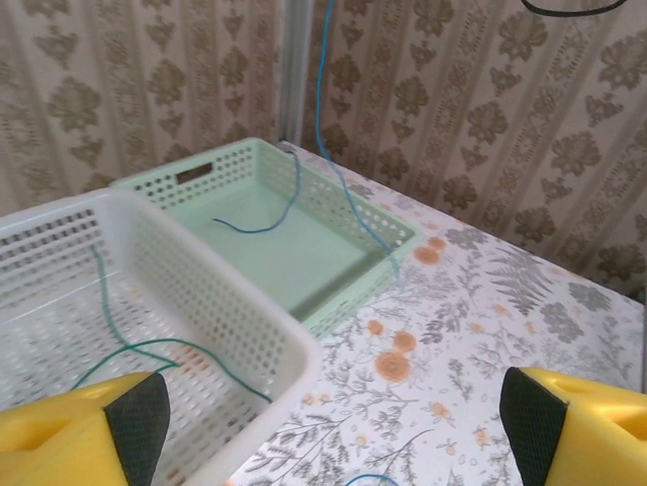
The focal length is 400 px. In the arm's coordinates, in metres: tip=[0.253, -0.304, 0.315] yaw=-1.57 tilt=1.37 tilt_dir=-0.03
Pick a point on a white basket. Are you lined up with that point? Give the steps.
White basket: pixel (172, 289)
Where the gripper would land, going straight down: below the picture
Offset right in the picture ≈ -0.150 m
Offset up in the picture ≈ 0.272 m
Picture right, in the arm's axes = (cos(yaw), sin(yaw)) = (cos(-1.57), sin(-1.57)) = (0.001, -1.000)
Picture up, in the arm's axes = (-sin(yaw), cos(yaw)) = (1.000, 0.001)
Move = offset right × picture right + offset up × picture up = -0.150 × (0.001, -1.000) + 0.272 × (1.000, 0.001) = (0.272, 0.150) m
Target = tip + move = (0.253, -0.304) + (0.272, 0.150) = (0.525, -0.154) m
Distance to move = √(0.272² + 0.150²) = 0.311 m
Lined up (within 0.02 m)? 0.311 ≥ 0.02, so no
